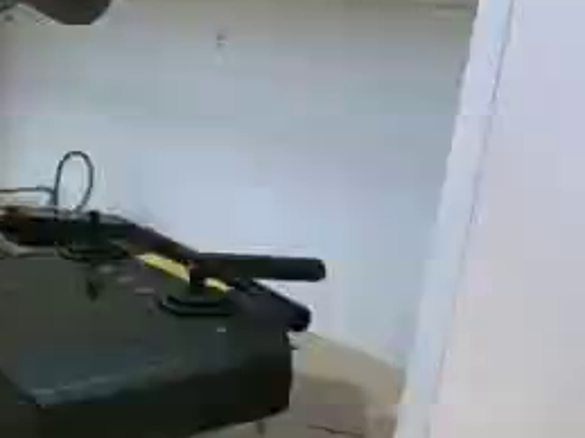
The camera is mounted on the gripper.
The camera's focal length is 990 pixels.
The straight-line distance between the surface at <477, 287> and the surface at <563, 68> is eight centimetres.
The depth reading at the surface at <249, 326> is forty-one centimetres.
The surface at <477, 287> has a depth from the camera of thirty-five centimetres.
